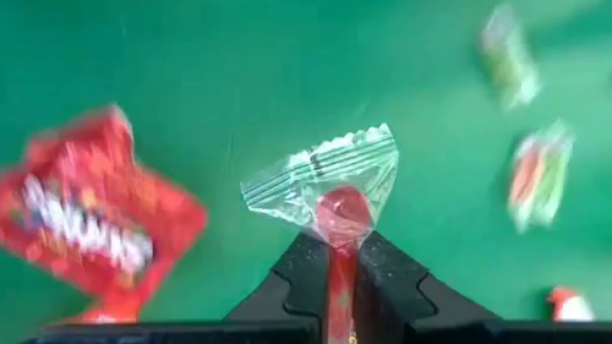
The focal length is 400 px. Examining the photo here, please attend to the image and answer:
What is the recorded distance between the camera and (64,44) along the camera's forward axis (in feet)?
0.57

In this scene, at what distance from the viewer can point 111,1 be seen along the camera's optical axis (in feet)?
0.61

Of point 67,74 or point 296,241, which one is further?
point 67,74

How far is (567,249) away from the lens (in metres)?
0.35

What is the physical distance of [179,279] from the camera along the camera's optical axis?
0.638 feet

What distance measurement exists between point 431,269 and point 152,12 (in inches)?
9.12

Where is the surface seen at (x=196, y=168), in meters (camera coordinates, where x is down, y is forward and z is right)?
(-0.002, 0.200, -0.056)

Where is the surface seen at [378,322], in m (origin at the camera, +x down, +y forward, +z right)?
(0.027, 0.071, 0.013)

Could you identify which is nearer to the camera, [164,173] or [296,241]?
[296,241]

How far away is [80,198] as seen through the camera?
16.5 cm

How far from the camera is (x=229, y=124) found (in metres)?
0.21

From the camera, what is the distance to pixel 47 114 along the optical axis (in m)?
0.17

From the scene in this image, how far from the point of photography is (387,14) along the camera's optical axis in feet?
0.86

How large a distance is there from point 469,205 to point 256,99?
0.18 metres

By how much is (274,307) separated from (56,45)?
17.2cm

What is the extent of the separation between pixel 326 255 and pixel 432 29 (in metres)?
0.25

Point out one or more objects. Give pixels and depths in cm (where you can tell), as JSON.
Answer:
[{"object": "clear sweet", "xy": [329, 186]}, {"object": "flat red packet", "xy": [87, 216], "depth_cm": 16.6}]
